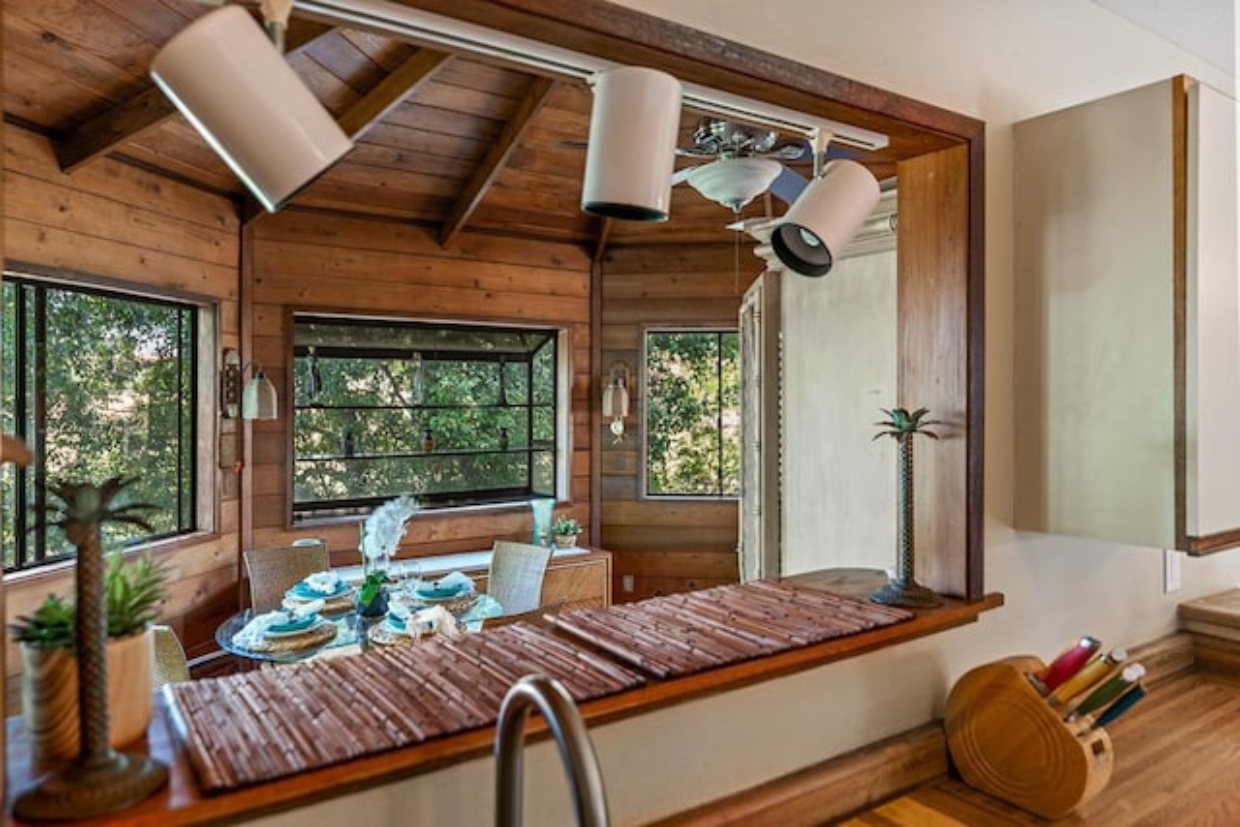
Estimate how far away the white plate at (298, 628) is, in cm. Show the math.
Endpoints: (265, 631), (323, 622)
Physical size ≈ 20.4 cm
Size in pixels = √((323 − 265)² + (631 − 622)²) = 59 px
Focal length ≈ 770 px
Depth = focal length × physical size ÷ size in pixels = 770 × 20.4 ÷ 59 = 266.2 cm
